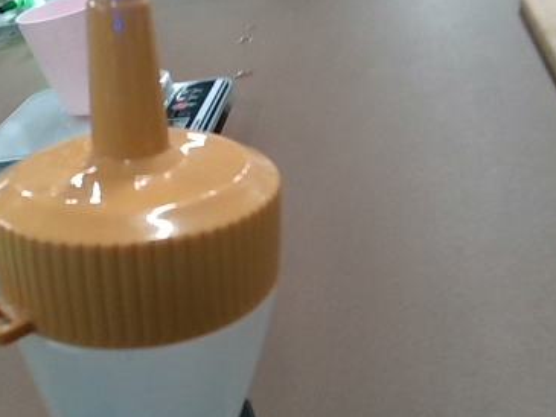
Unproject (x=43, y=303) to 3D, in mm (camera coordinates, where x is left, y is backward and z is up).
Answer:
(35, -85, -14)

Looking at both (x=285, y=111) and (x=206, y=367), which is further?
(x=285, y=111)

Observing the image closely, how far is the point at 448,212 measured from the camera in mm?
344

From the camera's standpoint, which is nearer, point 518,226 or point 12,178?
point 12,178

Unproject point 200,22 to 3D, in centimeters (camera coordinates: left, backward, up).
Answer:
(10.2, -76.4, 24.3)

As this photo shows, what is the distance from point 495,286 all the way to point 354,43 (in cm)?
36.0

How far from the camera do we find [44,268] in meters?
0.082

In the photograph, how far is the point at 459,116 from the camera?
0.432m

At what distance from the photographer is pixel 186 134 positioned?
0.107 meters

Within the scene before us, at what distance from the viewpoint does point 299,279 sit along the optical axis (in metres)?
0.318

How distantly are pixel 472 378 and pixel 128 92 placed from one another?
20.8 cm

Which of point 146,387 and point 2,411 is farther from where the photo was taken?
point 2,411

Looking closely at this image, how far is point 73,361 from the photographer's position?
8.9cm

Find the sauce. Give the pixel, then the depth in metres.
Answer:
(137, 305), 0.083 metres

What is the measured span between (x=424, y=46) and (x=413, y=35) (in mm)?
35

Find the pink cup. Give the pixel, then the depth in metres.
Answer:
(60, 49), 0.424 metres

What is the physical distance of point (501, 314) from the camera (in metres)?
0.276

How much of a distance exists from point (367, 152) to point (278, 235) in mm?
324

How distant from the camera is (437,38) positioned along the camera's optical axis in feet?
1.829
